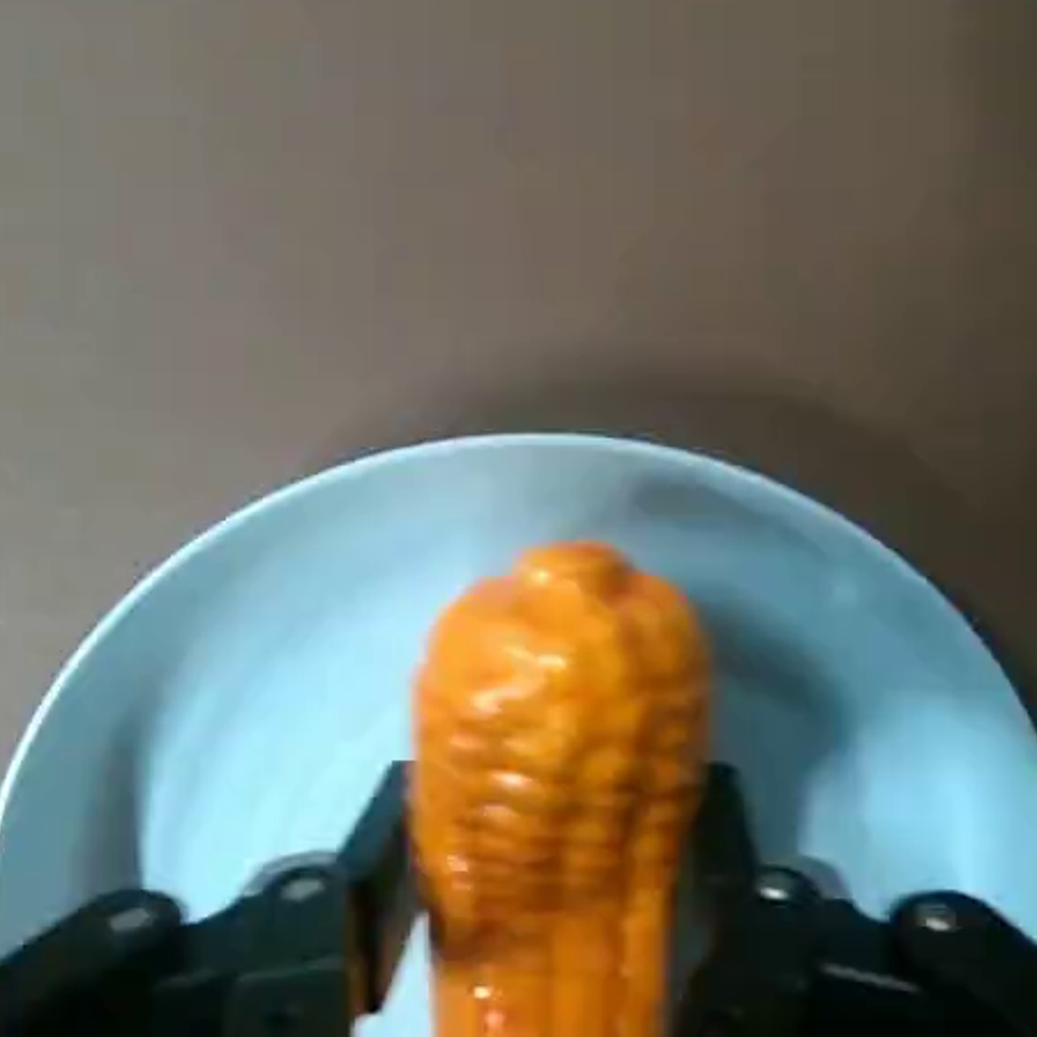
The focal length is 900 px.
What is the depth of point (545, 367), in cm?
15.1
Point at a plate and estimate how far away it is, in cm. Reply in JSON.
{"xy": [201, 692], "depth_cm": 15.3}
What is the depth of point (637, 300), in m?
0.150
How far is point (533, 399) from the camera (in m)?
0.152
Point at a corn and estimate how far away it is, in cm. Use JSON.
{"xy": [558, 727], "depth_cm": 11.4}
